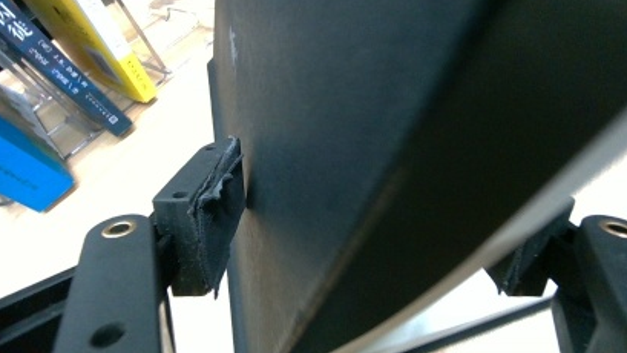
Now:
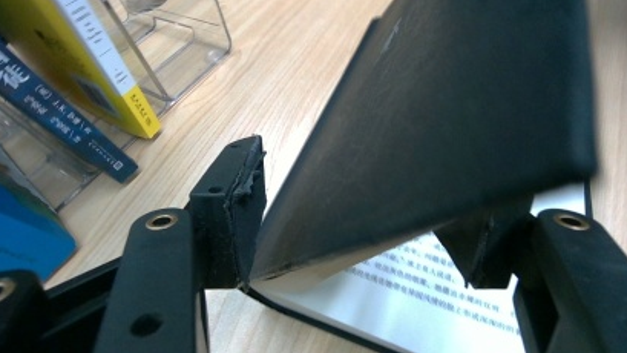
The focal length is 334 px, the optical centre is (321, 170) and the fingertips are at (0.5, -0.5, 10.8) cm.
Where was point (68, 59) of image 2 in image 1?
[77, 29]
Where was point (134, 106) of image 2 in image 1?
[130, 71]
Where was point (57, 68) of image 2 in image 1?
[73, 40]
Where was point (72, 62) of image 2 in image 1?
[80, 32]
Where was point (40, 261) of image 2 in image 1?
[43, 190]
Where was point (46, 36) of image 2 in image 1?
[60, 10]
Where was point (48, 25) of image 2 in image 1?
out of view
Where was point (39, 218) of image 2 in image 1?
[46, 157]
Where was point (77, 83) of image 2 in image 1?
[88, 54]
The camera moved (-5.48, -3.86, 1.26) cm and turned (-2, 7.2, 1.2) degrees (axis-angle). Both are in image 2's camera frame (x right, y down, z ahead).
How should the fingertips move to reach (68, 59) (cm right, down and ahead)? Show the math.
Match in image 1: (77, 29)
Lens distortion: small
Corrected for the turn = (77, 29) rotated by (2, -7.2, -1.2) degrees = (-3, 5)
Parallax in x = -3 − 68 = -71 px
Pixels from centre = -3 − 321 = -324 px
Depth = (focal length × move right − pixels from centre × move ahead) / parallax = (334 × (-5.48) − (-324) × 1.26) / (-71) = (-1830.32 − (-408.24)) / (-71) = -1422.08 / (-71) = 20.0 cm
Right of the camera ≈ -15.4 cm
Down from the camera ≈ -6.8 cm
From the fingertips = (right, down, depth) − fingertips = (-15.4, -6.8, 20.0) − (0.5, -0.5, 10.8) = (-15.9, -6.3, 9.2) cm
Between the fingers? no
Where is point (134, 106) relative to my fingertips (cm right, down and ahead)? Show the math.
Match in image 1: (130, 71)
Lens distortion: small
Corrected for the turn = (130, 71) rotated by (2, -7.2, -1.2) degrees = (64, 54)
Parallax in x = 64 − 134 = -70 px
Pixels from centre = 64 − 321 = -257 px
Depth = (focal length × move right − pixels from centre × move ahead) / parallax = (334 × (-5.48) − (-257) × 1.26) / (-70) = (-1830.32 − (-323.82)) / (-70) = -1506.5 / (-70) = 21.5 cm
Right of the camera = (x − centre x) × depth / focal length = (134 − 321) × 21.5 / 334 = -12.0 cm
Down from the camera = (y − centre y) × depth / focal length = (106 − 170) × 21.5 / 334 = -4.1 cm
From the fingertips = (right, down, depth) − fingertips = (-12.0, -4.1, 21.5) − (0.5, -0.5, 10.8) = (-12.5, -3.6, 10.7) cm
Between the fingers? no
